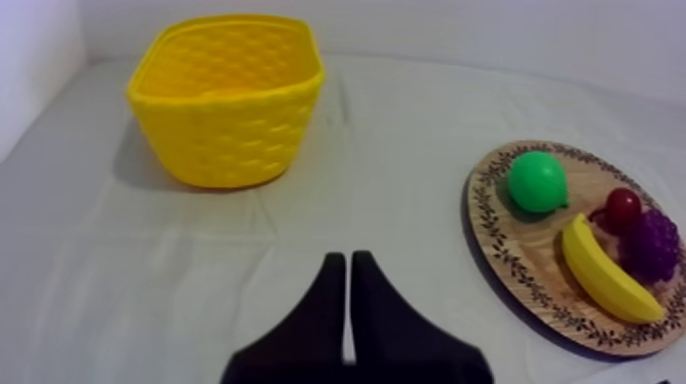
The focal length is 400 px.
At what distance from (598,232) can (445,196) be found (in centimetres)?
19.7

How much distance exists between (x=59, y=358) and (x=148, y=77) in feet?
0.983

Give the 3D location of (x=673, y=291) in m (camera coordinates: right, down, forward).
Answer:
(0.374, 0.109, 0.319)

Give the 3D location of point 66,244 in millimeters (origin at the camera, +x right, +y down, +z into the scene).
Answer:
(-278, 50, 325)

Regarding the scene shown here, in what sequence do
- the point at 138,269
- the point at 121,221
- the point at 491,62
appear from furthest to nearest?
1. the point at 491,62
2. the point at 121,221
3. the point at 138,269

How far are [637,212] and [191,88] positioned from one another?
1.942 ft

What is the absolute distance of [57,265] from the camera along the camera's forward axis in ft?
1.006

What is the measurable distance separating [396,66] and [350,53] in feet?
0.282

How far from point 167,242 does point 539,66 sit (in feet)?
2.403

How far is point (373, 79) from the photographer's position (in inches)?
24.42

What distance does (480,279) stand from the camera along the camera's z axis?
0.343 m

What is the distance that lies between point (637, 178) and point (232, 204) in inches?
22.77

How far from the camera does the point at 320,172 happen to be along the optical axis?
44.0 centimetres

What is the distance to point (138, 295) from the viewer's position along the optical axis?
0.300m

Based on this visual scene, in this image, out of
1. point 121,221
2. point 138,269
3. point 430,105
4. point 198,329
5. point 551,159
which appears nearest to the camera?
point 198,329

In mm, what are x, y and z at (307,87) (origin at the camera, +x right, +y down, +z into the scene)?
(-31, -96, 343)

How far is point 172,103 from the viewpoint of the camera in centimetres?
30.5

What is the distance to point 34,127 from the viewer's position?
1.497ft

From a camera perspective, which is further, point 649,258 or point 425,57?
point 425,57

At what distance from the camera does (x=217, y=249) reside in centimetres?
34.8

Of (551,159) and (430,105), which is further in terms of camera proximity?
(430,105)

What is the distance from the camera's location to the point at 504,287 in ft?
1.071

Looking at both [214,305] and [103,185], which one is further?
[103,185]
